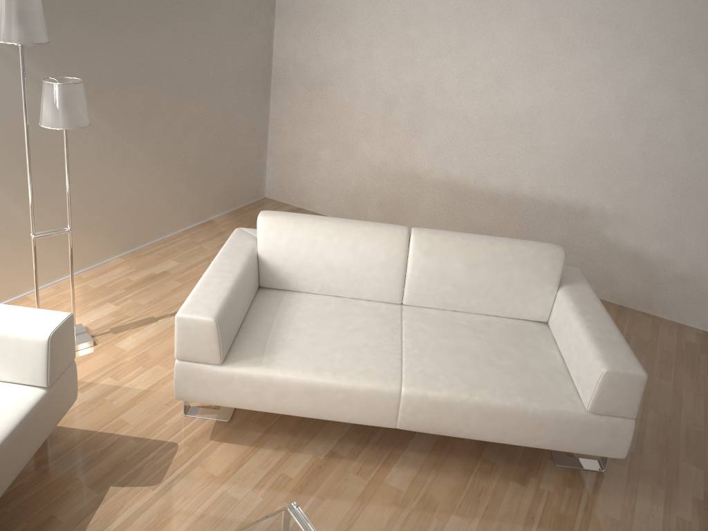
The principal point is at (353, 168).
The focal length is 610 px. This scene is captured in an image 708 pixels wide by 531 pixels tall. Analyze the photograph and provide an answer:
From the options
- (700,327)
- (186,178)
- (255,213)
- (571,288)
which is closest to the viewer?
(571,288)

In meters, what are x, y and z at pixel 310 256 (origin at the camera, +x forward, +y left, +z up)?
(2.86, 0.21, -0.42)

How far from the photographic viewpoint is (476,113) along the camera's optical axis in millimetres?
4137

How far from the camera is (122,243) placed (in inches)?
154

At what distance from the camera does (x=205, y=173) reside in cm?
446

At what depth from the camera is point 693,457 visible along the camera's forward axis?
2.64m

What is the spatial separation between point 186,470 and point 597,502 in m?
1.59

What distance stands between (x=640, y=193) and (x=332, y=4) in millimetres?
2492

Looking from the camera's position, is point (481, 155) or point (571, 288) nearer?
point (571, 288)

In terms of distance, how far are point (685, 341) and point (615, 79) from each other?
161 cm

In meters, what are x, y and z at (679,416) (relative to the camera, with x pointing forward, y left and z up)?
(2.90, -1.56, -1.19)

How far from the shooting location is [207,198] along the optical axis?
4.55 m

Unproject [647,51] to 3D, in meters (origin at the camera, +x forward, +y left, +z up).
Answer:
(3.55, -1.72, 0.69)

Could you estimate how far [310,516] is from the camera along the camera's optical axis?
2.16 meters

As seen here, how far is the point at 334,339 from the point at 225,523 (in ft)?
2.51

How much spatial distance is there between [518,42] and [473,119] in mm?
588

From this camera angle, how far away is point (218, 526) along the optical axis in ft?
6.84

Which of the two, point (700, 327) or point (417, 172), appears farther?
point (417, 172)

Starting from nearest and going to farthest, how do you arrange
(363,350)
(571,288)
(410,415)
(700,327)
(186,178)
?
(410,415) < (363,350) < (571,288) < (700,327) < (186,178)

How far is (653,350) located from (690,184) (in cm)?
100

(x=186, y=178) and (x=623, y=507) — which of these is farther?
(x=186, y=178)

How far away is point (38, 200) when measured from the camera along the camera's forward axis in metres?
3.30

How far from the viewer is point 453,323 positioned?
2.75 meters
